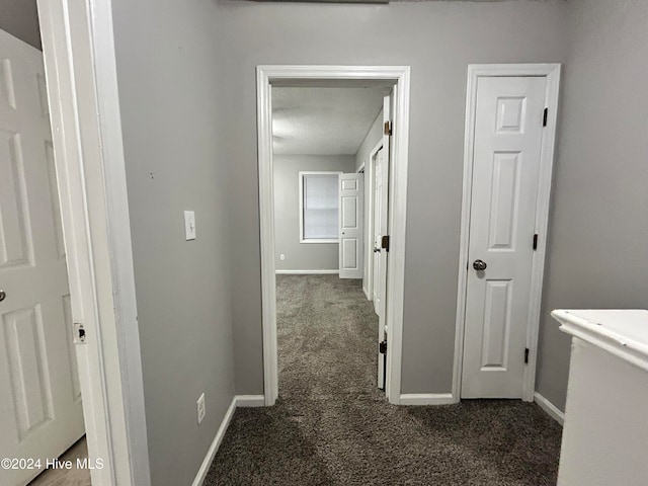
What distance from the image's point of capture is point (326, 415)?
1.62m

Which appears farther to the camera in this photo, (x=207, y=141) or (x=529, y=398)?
(x=529, y=398)

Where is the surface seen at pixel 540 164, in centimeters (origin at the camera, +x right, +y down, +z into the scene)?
(129, -47, 156)

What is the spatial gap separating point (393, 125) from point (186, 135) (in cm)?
115

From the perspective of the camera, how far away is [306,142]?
14.4 ft

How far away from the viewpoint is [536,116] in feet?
5.04

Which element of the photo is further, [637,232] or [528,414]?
[528,414]

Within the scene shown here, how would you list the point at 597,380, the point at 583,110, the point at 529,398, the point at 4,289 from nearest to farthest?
the point at 597,380 → the point at 4,289 → the point at 583,110 → the point at 529,398

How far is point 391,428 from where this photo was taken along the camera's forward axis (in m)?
1.52

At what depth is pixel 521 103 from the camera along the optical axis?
5.05ft

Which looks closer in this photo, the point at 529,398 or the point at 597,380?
the point at 597,380

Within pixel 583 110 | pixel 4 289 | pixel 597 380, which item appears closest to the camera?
pixel 597 380

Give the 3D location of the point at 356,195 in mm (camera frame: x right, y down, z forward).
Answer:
(614, -878, 4887)

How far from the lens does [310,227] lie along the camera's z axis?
18.5ft

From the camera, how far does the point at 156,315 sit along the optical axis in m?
0.90

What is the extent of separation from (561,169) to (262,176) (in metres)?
1.74

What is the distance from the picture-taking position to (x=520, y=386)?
172 centimetres

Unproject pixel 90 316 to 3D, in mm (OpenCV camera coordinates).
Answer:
(-636, 200, 714)

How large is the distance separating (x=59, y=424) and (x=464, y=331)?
89.5 inches

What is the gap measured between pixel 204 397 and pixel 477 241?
68.4 inches

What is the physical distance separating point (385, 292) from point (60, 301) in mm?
1794

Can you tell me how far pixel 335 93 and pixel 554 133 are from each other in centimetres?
181

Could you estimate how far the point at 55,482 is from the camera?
4.00 feet
